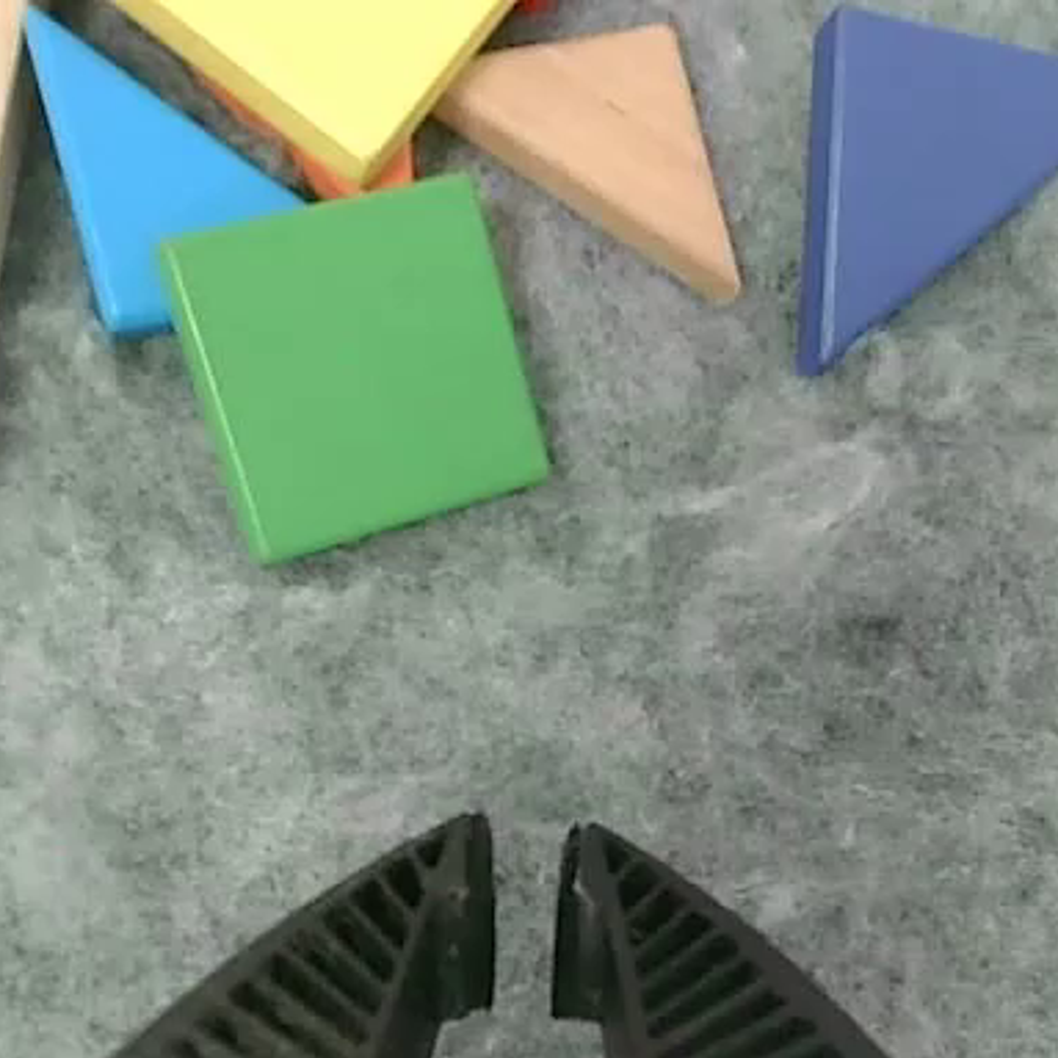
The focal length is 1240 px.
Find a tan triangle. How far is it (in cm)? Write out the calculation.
Position in the image: (592, 117)
Edges: (580, 210), (682, 55)
Span in pixels = √((682 - 580)² + (210 - 55)²) = 186 px
Physical span ≈ 2.3 cm
Distance from the camera = focal length × physical span / span in pixels = 1240 × 2.3 / 186 = 15.3 cm
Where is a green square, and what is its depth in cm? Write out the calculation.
Position in the image: (346, 330)
Edges: (312, 205), (398, 525)
Span in pixels = √((398 - 312)² + (525 - 205)²) = 331 px
Physical span ≈ 3.6 cm
Distance from the camera = focal length × physical span / span in pixels = 1240 × 3.6 / 331 = 13.5 cm
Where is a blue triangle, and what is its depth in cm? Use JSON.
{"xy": [940, 125], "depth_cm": 16.2}
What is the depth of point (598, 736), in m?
0.149
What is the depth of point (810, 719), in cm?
15.5
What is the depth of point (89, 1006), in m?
0.133
